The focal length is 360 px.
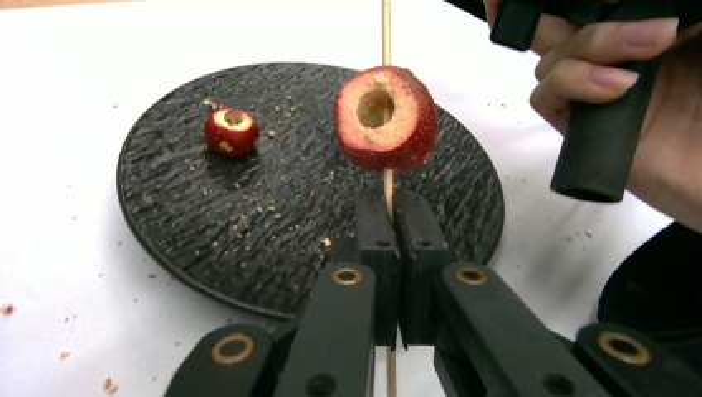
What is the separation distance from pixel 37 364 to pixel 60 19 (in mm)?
308

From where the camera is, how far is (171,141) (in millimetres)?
197

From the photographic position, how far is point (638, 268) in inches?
6.73

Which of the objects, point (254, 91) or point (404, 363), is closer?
point (404, 363)

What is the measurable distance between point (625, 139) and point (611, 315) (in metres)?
0.098

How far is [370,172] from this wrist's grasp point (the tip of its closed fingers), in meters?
0.110

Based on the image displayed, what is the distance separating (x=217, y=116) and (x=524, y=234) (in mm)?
194

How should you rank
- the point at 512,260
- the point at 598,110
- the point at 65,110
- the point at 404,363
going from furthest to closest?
1. the point at 65,110
2. the point at 512,260
3. the point at 404,363
4. the point at 598,110

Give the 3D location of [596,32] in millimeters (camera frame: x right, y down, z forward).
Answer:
(86, -57, 123)

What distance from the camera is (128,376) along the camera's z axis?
0.131 meters

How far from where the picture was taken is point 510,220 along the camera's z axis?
0.737 feet

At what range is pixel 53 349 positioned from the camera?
0.435ft

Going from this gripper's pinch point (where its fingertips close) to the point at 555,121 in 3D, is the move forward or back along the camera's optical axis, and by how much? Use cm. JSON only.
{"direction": "forward", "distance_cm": 3.6}

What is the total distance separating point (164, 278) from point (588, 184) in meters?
0.175

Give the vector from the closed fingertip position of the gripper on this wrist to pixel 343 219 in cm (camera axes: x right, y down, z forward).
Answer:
(-1.4, 0.5, 7.7)

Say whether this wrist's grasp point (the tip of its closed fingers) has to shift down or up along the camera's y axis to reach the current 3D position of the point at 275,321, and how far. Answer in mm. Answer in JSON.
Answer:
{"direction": "down", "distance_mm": 46}

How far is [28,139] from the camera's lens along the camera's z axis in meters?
0.203

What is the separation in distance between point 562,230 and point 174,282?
22.4 centimetres

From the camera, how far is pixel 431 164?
230 millimetres

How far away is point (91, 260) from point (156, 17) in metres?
0.277

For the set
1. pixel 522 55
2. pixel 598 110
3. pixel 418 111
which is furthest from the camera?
pixel 522 55

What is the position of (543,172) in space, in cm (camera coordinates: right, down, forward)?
(14.6, -1.9, 26.8)

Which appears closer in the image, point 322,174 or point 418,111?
point 418,111

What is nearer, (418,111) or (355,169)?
(418,111)

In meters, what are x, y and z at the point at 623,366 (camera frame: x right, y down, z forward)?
(0.040, 0.025, 0.052)

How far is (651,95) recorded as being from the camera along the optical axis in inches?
4.94

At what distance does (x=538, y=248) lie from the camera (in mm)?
212
